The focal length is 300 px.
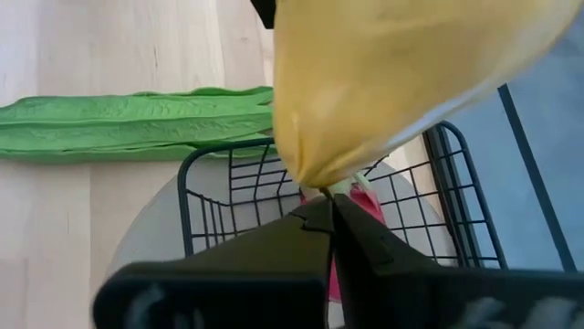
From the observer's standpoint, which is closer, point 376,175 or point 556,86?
point 376,175

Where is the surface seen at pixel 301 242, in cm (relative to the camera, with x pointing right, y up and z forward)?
(0.2, -1.7, 6.4)

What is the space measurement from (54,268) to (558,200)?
1939 mm

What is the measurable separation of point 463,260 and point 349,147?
341 mm

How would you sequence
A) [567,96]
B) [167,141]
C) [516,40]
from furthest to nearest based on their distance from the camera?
[567,96]
[167,141]
[516,40]

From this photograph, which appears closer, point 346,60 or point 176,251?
point 346,60

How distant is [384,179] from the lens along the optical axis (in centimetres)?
35.6

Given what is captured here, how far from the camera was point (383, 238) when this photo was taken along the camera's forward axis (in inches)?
3.00

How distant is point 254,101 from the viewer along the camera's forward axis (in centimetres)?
31.3

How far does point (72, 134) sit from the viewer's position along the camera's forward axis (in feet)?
0.827

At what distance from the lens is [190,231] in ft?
0.585

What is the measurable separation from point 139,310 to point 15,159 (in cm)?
34.0

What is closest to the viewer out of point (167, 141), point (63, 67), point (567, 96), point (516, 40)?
point (516, 40)

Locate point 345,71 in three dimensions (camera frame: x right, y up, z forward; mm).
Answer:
(13, 22, 71)

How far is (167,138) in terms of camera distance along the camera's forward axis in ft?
0.911

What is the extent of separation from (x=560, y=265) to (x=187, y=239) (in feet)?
5.922

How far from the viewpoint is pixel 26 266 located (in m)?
0.259

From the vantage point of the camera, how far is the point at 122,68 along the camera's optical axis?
0.323m

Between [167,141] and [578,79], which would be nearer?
[167,141]

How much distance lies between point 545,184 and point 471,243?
1527 millimetres

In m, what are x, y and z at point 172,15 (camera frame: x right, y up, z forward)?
(-0.144, 0.179, 0.353)

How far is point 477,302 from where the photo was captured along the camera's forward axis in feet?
0.136

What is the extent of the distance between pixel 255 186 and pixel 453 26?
26.8 cm
